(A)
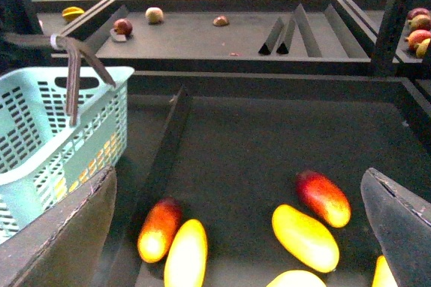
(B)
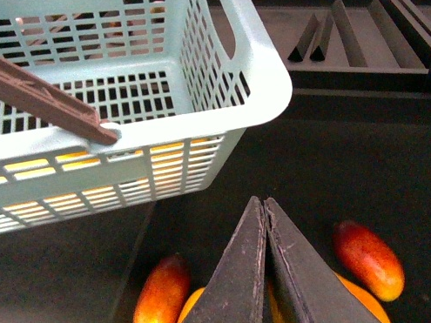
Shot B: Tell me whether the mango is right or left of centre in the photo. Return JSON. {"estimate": "right"}
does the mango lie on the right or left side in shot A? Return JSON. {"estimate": "right"}
